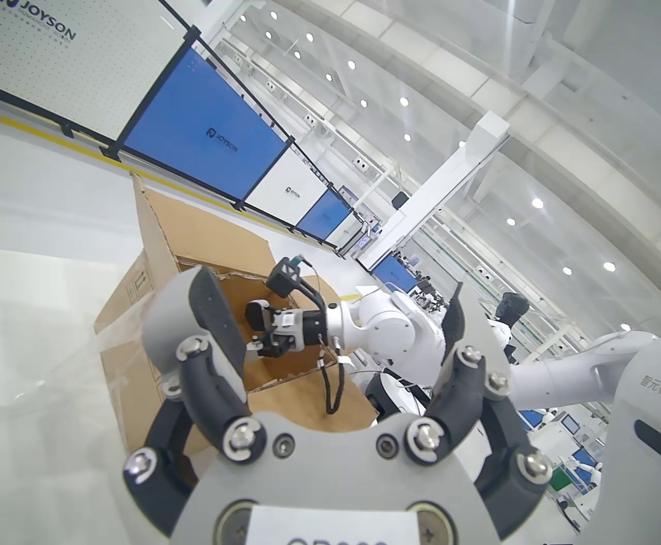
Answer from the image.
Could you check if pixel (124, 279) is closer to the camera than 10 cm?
no
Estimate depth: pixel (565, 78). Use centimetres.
I'd estimate 619.0 cm.
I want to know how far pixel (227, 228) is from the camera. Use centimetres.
Depth: 50.4 cm.
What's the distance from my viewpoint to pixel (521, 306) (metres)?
It's roughly 1.839 m from the lens.
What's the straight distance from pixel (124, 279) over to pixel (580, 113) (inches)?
About 400.4 in.
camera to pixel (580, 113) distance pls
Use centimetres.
About 612.9 cm.
